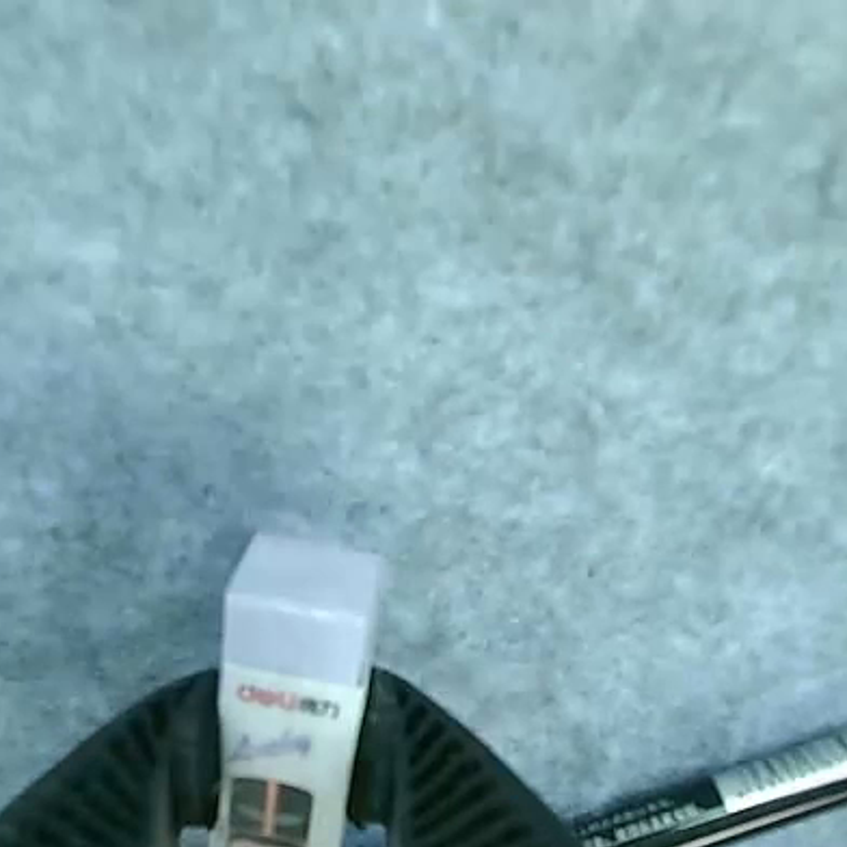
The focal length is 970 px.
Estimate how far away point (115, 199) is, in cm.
11.9
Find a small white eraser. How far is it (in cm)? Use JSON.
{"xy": [297, 627], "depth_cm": 11.2}
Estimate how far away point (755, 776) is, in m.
0.14
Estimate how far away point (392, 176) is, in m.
0.12
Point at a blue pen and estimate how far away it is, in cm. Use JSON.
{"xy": [830, 761], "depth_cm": 14.2}
